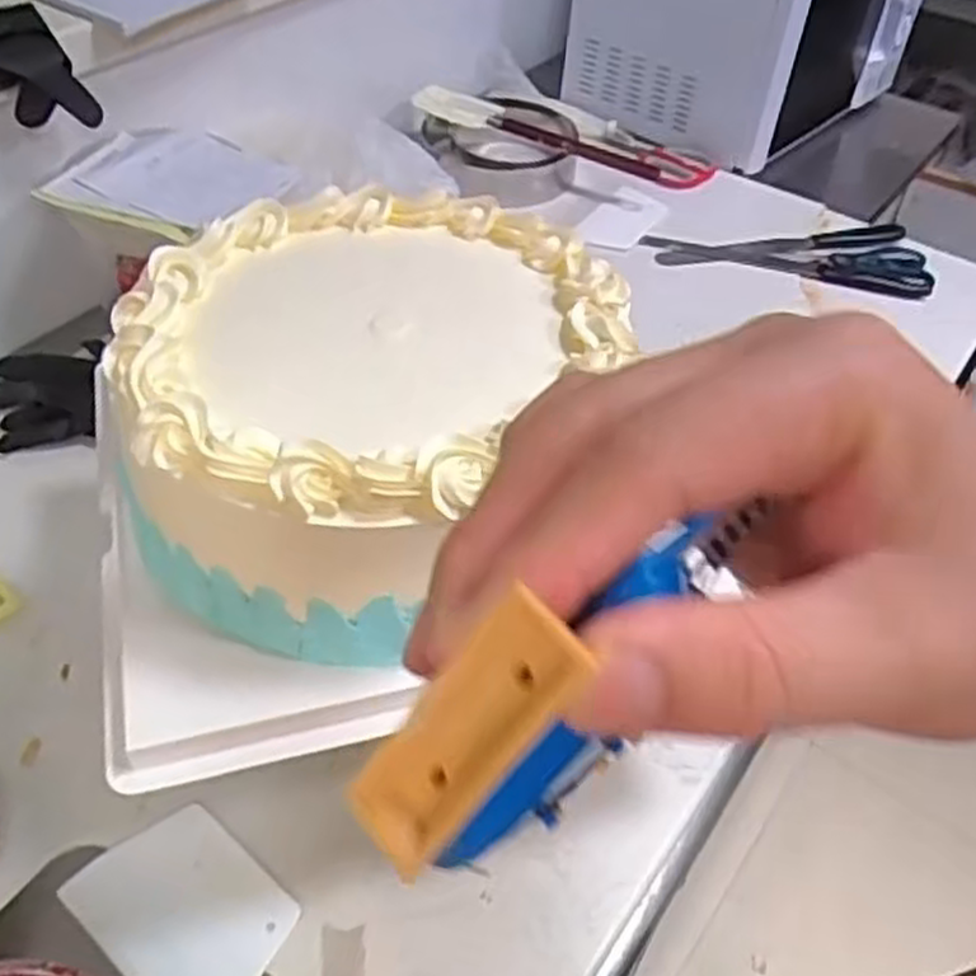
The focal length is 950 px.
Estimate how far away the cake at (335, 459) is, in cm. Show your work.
Opposite edges: (101, 358), (633, 358)
True span across the line of sight ≈ 32.8 cm
Span in the image = 633 − 101 = 532 px
Depth = focal length × true span ÷ span in the image = 950 × 32.8 ÷ 532 = 58.6 cm
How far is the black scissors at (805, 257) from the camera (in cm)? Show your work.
Opposite edges: (643, 238), (935, 280)
True span across the line of sight ≈ 35.2 cm
Span in the image = √((935 − 643)² + (280 − 238)²) = 295 px
Depth = focal length × true span ÷ span in the image = 950 × 35.2 ÷ 295 = 113.4 cm
